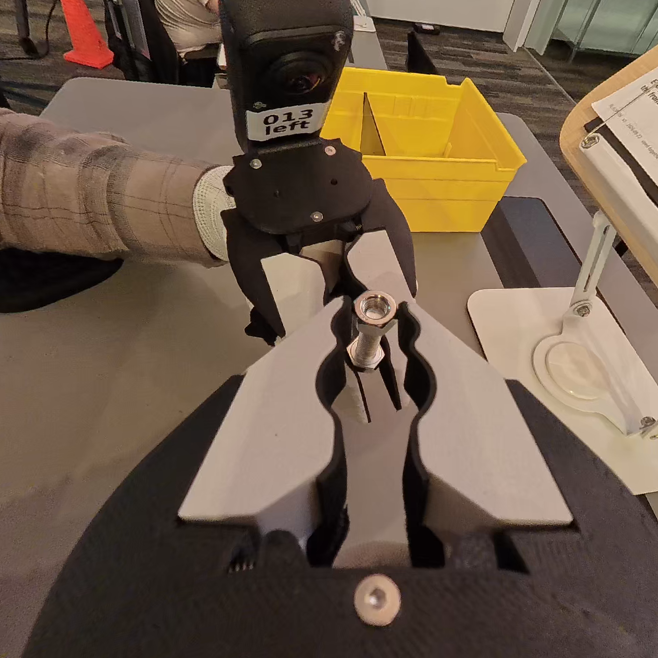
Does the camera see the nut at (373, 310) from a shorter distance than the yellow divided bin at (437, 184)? yes
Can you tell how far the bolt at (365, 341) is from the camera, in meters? 0.161m
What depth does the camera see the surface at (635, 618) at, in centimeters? 4.5cm
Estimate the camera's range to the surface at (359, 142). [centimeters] 55.9cm
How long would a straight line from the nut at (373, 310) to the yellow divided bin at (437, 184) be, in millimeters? 307mm
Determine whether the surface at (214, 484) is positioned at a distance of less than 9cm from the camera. yes
